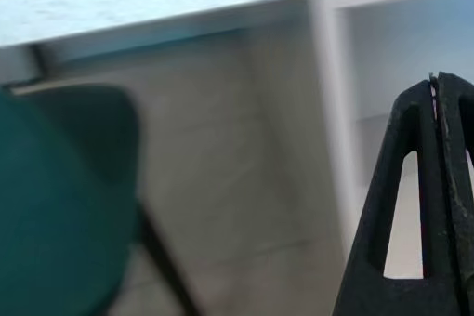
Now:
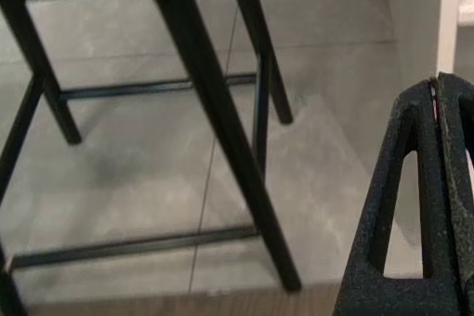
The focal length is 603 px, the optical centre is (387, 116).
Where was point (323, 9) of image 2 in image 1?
[234, 217]
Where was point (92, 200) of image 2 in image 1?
out of view
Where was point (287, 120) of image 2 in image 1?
out of view
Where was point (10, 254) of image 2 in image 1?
out of view
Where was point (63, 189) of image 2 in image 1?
out of view
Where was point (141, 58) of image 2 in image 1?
hidden
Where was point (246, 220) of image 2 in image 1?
out of view
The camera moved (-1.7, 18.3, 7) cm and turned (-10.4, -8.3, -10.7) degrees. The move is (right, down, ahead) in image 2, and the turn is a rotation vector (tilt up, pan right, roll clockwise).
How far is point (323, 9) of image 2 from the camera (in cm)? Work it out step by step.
Match in image 1: (234, 217)
Lens distortion: small
Without the rotation = (234, 217) rotated by (10.4, 8.3, 10.7) degrees = (320, 85)
Disparity in y = 85 - 9 = 76 px
Pixels from centre = 85 - 116 = -31 px
Depth = (focal length × move down - pixels from centre × move ahead) / disparity = (603 × 18.3 - (-31) × 7) / 76 = (11034.9 - (-217)) / 76 = 11251.9 / 76 = 148.1 cm
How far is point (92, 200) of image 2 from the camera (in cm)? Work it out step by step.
Match in image 1: out of view, so can't triangulate
Depth by eye ≈ 105.1 cm
